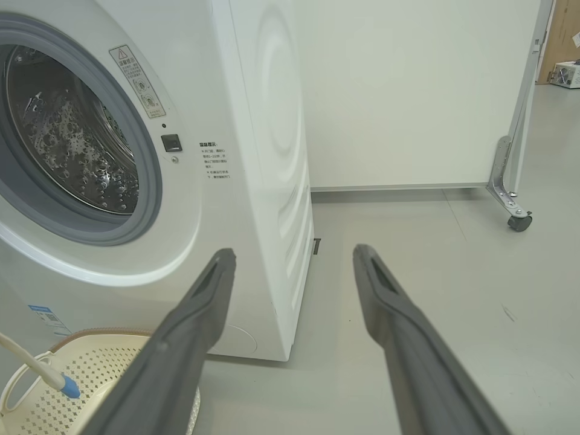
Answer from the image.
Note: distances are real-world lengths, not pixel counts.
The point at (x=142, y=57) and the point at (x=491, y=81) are 89.3cm apart.
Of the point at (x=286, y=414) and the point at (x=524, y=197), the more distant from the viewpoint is the point at (x=524, y=197).
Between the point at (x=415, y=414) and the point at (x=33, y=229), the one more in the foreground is the point at (x=415, y=414).
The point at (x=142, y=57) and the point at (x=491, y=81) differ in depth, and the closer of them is the point at (x=142, y=57).
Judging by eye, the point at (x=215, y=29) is 27.9cm from the camera.
